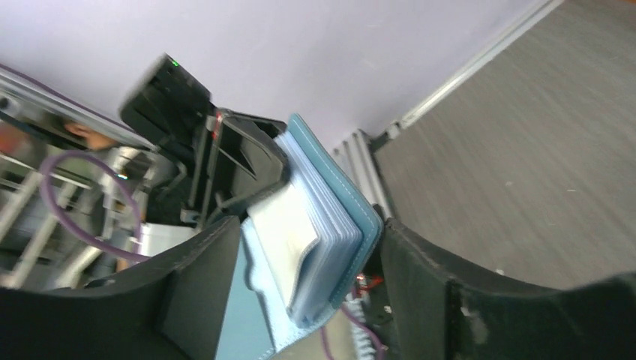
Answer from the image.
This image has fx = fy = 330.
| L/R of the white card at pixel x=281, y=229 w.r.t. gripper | left |
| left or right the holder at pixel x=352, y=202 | right |
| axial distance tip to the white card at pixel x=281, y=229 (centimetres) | 0.8 |
